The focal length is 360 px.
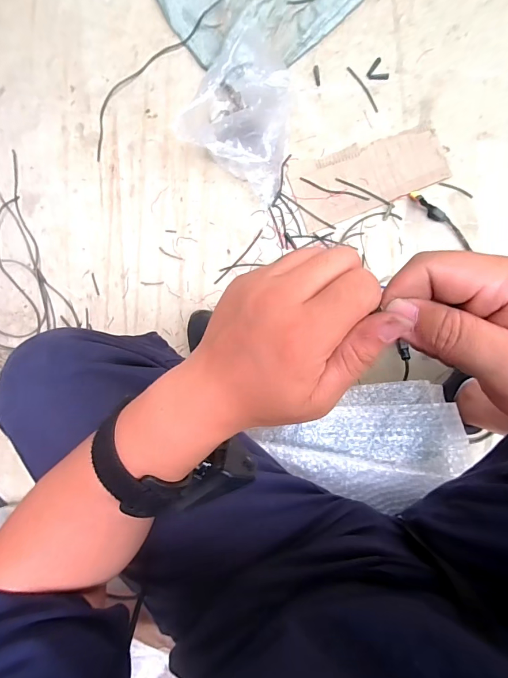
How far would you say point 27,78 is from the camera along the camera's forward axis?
33.28 inches

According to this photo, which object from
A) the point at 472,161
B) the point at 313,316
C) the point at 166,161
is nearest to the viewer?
the point at 313,316

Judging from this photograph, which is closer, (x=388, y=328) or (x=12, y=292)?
(x=388, y=328)

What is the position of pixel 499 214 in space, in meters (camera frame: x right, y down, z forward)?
(0.481, -0.244, 0.704)

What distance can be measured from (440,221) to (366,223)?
0.14 meters

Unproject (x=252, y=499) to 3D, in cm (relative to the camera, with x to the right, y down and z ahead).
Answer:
(-0.1, 16.1, 35.9)

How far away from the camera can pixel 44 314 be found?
0.83 m

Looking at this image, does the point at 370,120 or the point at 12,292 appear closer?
the point at 370,120

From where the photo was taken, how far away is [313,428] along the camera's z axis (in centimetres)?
52.1

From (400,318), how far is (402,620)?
23.2 centimetres

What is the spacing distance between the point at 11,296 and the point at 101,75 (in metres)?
0.55

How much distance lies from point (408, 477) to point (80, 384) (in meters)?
0.42

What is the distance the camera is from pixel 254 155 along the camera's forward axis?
651mm

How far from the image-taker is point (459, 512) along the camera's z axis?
36.3cm

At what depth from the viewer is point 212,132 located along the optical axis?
635 mm

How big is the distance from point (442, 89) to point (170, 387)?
853 millimetres

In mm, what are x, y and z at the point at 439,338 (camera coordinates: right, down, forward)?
(83, 0, 160)

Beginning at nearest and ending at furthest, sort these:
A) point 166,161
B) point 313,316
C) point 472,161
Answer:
point 313,316, point 472,161, point 166,161

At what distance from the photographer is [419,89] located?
28.63 inches

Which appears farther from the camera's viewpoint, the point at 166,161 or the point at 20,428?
the point at 166,161

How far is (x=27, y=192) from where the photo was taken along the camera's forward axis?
2.744 ft

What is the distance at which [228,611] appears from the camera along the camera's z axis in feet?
1.02

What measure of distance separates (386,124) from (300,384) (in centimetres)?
76.4
